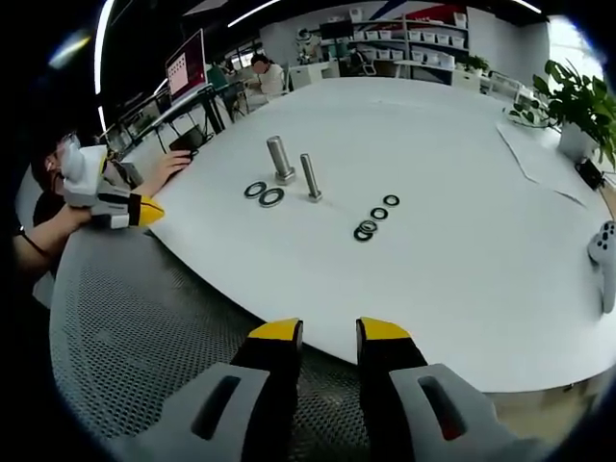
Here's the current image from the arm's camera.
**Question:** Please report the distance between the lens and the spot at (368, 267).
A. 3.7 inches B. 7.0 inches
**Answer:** B. 7.0 inches

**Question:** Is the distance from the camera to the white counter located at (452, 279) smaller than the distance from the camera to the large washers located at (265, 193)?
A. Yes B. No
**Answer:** A. Yes

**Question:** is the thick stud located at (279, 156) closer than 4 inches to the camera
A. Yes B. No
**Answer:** B. No

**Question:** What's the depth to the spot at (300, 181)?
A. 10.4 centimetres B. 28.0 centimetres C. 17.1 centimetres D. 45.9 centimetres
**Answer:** B. 28.0 centimetres

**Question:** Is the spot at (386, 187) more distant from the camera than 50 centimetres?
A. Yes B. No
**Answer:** B. No

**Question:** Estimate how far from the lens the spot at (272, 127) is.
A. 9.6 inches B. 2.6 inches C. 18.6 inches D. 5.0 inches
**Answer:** C. 18.6 inches

